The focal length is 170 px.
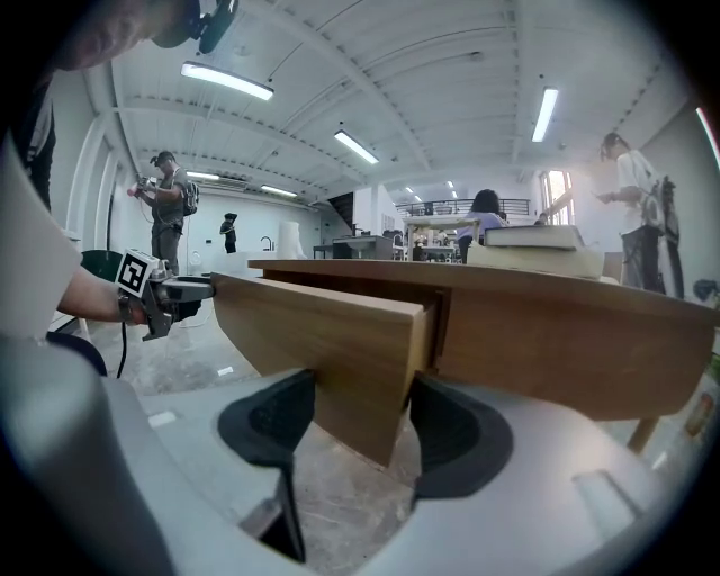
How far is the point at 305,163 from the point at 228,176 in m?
2.23

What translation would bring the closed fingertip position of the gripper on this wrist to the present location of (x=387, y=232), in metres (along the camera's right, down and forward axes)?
(0.771, -1.664, 4.661)

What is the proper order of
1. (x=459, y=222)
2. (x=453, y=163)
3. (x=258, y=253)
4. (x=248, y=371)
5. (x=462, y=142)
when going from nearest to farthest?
1. (x=248, y=371)
2. (x=459, y=222)
3. (x=258, y=253)
4. (x=462, y=142)
5. (x=453, y=163)

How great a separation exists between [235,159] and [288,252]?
4.78m

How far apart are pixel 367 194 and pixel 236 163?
384.8 cm

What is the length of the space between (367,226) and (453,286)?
556.6 cm

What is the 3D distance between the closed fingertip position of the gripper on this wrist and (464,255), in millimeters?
1528

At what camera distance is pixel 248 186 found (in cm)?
411.8

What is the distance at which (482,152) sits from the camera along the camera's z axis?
257.9 cm

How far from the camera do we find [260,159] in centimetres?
313.1

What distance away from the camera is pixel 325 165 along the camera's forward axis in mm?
3778

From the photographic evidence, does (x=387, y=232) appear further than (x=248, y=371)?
Yes

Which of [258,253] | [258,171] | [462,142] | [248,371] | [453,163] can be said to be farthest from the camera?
[258,171]

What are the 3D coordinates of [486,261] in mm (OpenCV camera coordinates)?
(246, -51, 287)

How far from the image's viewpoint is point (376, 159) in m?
3.02

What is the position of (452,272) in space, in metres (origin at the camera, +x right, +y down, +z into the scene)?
(0.059, -0.010, 0.101)

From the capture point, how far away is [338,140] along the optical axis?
278.3 cm

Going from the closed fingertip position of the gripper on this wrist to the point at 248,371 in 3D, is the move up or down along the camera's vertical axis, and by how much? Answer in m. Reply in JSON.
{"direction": "down", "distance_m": 0.312}

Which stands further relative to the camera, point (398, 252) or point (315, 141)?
point (398, 252)

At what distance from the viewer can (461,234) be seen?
4.163 ft

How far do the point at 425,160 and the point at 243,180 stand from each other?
4.84m

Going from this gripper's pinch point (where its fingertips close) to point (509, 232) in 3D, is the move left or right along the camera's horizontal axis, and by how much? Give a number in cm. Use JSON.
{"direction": "right", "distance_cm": 27.2}

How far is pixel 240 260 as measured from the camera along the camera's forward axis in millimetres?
2061

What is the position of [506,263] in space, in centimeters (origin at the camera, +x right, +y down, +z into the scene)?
(26.2, -4.3, 24.9)

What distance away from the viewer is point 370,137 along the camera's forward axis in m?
2.70

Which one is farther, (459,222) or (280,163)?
(280,163)

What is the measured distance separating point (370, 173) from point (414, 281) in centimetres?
526.0
